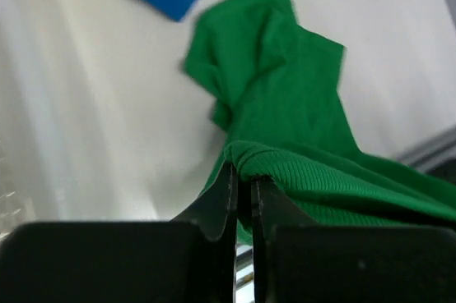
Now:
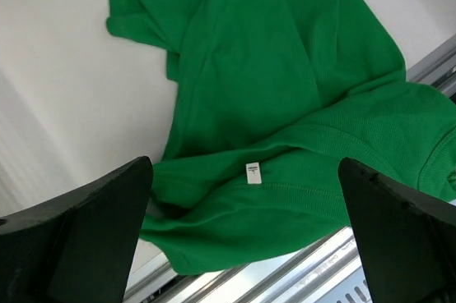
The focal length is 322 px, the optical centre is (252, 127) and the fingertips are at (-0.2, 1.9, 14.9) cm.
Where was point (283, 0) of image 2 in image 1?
[304, 98]
